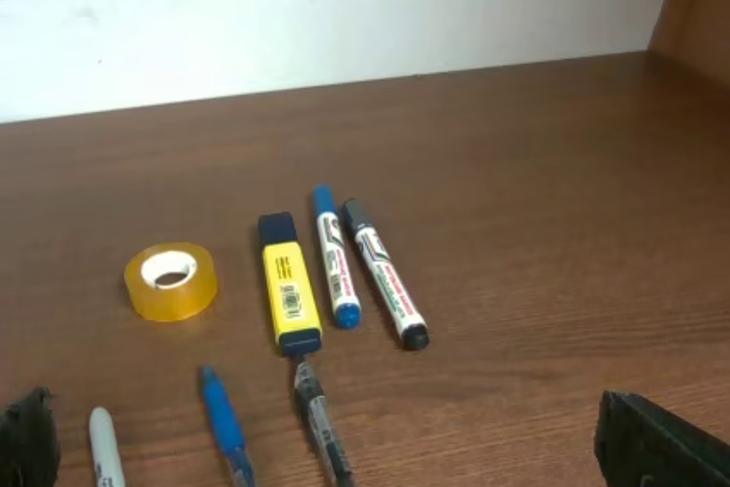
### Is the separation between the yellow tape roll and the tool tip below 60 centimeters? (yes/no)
Yes

